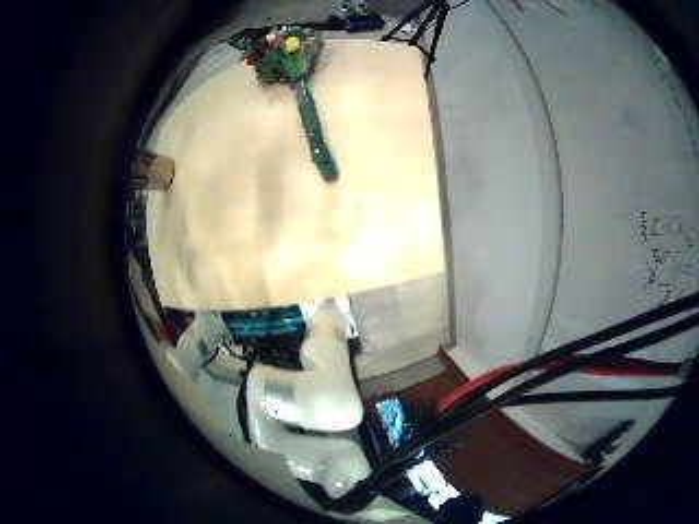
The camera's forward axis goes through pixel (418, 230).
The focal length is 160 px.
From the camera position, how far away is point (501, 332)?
0.840 meters

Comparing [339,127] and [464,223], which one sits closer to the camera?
[339,127]

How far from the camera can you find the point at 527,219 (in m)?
0.638

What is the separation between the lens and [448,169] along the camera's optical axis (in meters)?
1.072

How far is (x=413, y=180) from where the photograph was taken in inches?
16.92

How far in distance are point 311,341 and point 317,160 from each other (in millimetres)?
365

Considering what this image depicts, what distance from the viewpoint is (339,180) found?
0.353 metres

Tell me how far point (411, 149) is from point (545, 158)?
0.518 meters

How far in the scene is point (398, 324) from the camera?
1306 millimetres

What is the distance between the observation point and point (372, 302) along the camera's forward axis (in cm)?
119.7

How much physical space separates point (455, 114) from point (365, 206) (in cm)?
90.4

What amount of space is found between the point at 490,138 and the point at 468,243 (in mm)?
632

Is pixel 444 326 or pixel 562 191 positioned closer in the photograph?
pixel 562 191

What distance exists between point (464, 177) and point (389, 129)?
672 mm

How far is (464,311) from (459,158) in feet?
3.630

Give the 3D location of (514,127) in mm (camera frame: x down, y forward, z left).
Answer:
(-456, 585, -417)

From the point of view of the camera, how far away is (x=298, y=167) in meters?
0.309

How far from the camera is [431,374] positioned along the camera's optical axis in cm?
126.5

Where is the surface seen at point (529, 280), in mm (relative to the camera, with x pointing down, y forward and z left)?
(232, 658, -512)

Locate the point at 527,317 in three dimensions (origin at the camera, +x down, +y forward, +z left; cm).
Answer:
(43.9, 67.3, -54.4)

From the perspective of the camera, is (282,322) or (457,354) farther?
(457,354)

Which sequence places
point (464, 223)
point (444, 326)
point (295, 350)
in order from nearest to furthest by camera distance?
point (295, 350), point (464, 223), point (444, 326)

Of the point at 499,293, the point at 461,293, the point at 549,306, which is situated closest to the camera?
the point at 549,306
